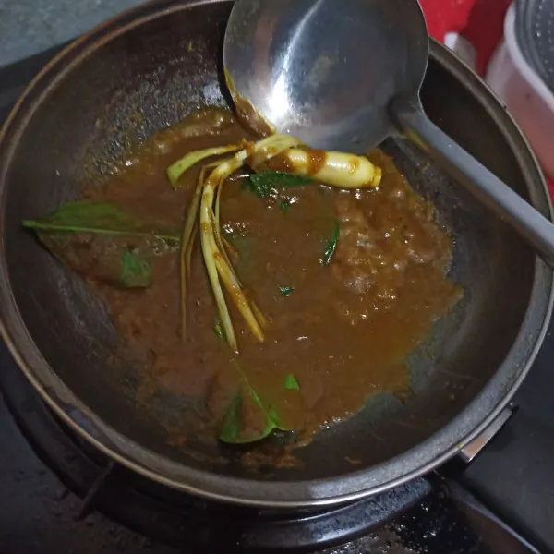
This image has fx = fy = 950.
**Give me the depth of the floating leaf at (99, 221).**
Close to 0.49 m.

